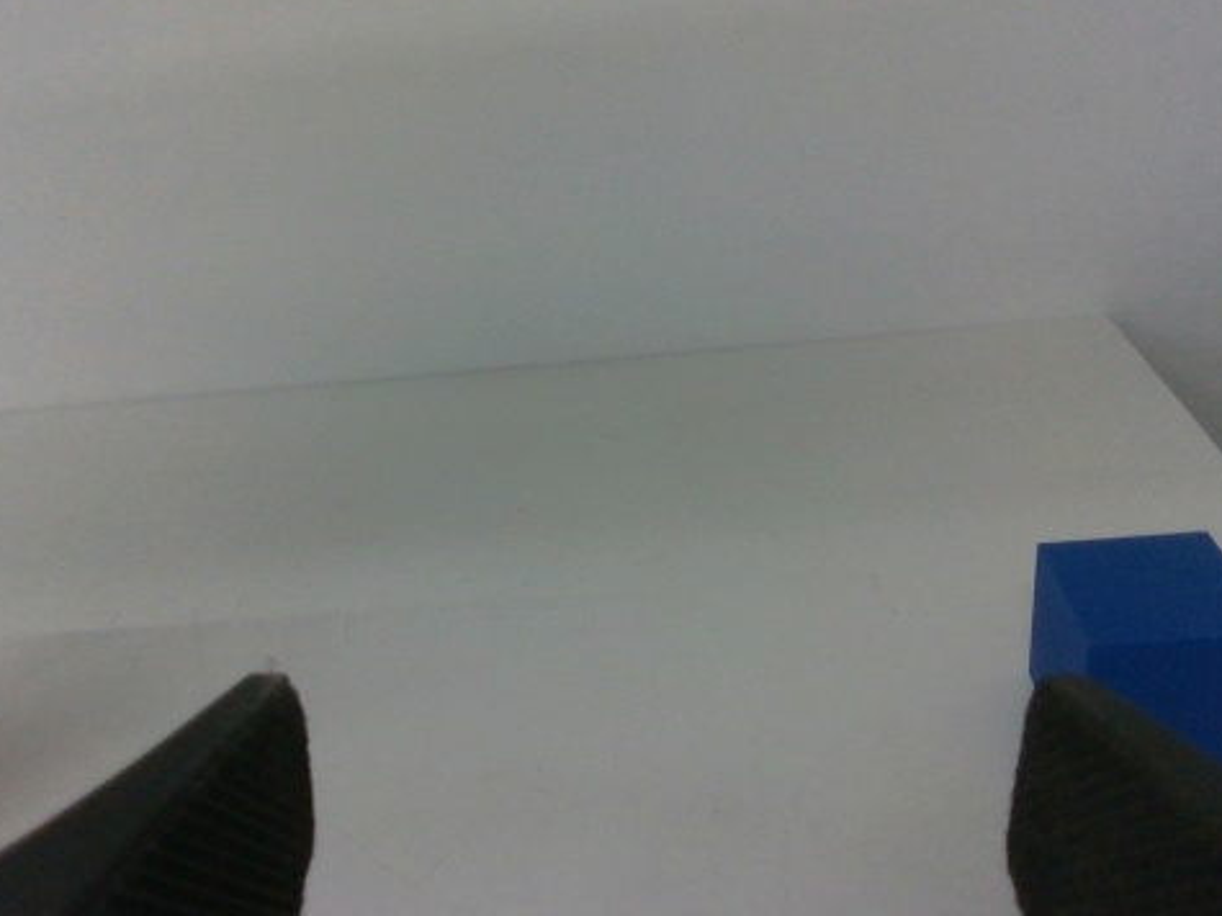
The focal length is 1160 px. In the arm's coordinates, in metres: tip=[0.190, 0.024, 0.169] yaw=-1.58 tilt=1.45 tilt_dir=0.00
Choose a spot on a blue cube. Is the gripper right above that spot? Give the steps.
Blue cube: at (1153, 641)
Spot straight below the gripper: below the picture
Gap right in the picture ~ 0.128 m
Gap up in the picture ~ 0.158 m
Picture right, in the arm's axes = (cos(yaw), sin(yaw)) = (cos(-1.58), sin(-1.58)) = (-0.009, -1.000)
Picture up, in the arm's axes = (-sin(yaw), cos(yaw)) = (1.000, -0.009)
Move = gap right * picture right + gap up * picture up = 0.128 * (-0.009, -1.000) + 0.158 * (1.000, -0.009) = (0.157, -0.129) m
Target = tip + move = (0.190, 0.024) + (0.157, -0.129) = (0.347, -0.105) m
Length of the move = sqrt(0.157**2 + (-0.129)**2) = 0.203 m
Lined up (within 0.02 m)? 0.203 >= 0.02, so no
